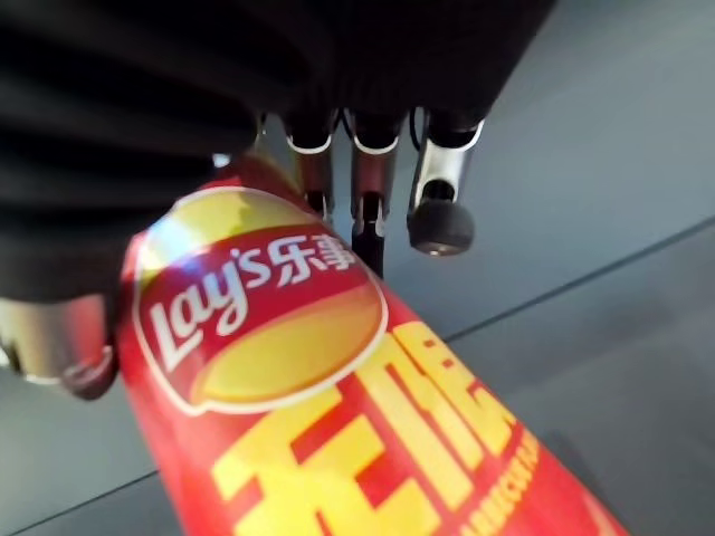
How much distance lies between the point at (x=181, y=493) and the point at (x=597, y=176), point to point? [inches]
Approx. 11.4 inches.
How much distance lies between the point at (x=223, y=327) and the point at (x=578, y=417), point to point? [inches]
Approx. 8.4 inches.
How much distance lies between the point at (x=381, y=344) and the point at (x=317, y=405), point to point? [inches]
Approx. 0.7 inches.
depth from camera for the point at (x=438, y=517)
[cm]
Approx. 5.3 centimeters.
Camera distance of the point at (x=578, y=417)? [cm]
Approx. 19.9 centimeters.
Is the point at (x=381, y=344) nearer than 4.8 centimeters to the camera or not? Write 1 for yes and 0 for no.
0
